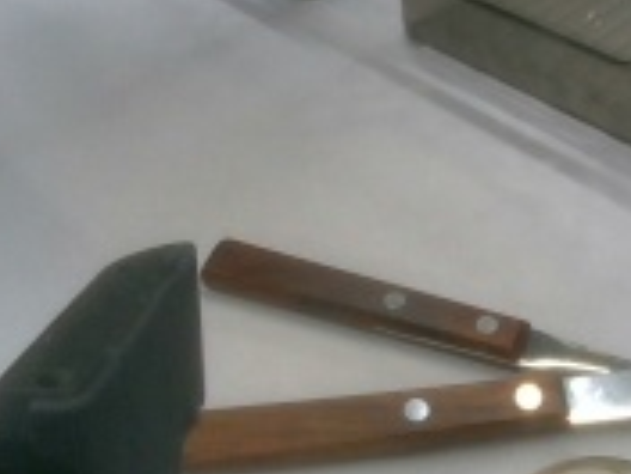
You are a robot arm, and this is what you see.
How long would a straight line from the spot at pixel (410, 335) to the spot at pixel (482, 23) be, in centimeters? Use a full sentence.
Going straight from the spot at pixel (410, 335) to the spot at pixel (482, 23) covers 13.3 cm.
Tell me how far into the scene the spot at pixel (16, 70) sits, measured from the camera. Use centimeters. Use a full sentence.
The spot at pixel (16, 70) has a depth from the camera of 35.4 cm.
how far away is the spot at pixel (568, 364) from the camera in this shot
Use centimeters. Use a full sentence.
From the viewpoint of this photo, the spot at pixel (568, 364) is 20.0 cm away.
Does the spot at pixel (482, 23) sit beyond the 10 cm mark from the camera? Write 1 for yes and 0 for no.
1
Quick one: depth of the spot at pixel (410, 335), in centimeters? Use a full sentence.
From the lens, the spot at pixel (410, 335) is about 21.2 cm away.
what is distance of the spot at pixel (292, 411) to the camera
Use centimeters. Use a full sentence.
The distance from the camera to the spot at pixel (292, 411) comes out to 19.5 cm.
